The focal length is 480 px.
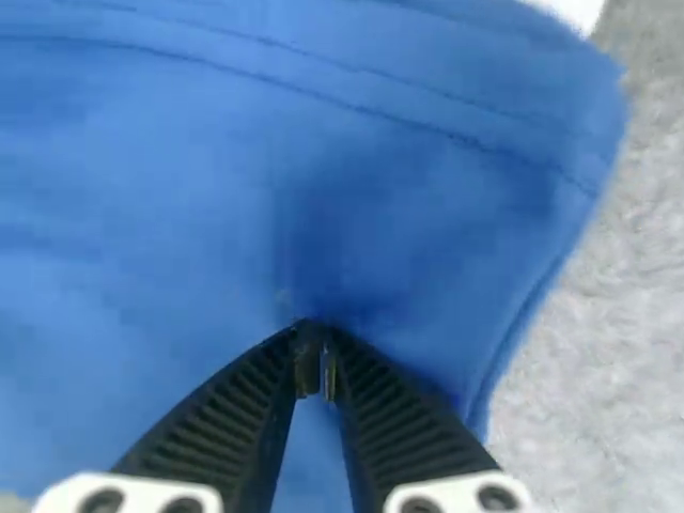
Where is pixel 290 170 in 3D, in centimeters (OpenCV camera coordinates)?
(-1.7, -2.3, 12.9)

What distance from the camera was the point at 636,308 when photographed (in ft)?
0.56

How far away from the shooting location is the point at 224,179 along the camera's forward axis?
129 mm

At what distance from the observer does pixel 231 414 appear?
9.6cm

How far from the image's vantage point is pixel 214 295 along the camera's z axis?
14.0 centimetres

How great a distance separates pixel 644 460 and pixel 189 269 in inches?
7.52

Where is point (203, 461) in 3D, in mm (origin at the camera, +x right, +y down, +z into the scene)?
(-26, 36, 85)

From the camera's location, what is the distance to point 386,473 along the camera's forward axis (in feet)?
0.27

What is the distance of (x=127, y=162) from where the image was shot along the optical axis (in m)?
0.13

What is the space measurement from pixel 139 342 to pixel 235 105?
0.244 ft

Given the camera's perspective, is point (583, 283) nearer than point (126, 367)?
No

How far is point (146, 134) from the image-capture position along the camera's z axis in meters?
0.13

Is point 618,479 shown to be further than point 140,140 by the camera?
Yes

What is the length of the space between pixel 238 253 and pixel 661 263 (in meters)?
0.14

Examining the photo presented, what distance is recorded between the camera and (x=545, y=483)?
0.20m

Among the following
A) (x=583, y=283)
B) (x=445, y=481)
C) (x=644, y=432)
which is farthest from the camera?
(x=644, y=432)

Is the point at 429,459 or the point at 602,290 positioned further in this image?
the point at 602,290

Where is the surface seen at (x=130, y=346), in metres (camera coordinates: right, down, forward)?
(-0.065, 0.026, 0.143)

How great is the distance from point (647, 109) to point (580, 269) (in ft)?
0.18

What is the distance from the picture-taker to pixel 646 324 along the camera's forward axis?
174 millimetres

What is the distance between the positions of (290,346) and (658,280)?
0.13 metres

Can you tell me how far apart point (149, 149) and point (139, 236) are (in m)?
0.02

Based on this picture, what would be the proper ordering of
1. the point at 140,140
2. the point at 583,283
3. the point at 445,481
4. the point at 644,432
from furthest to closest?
1. the point at 644,432
2. the point at 583,283
3. the point at 140,140
4. the point at 445,481
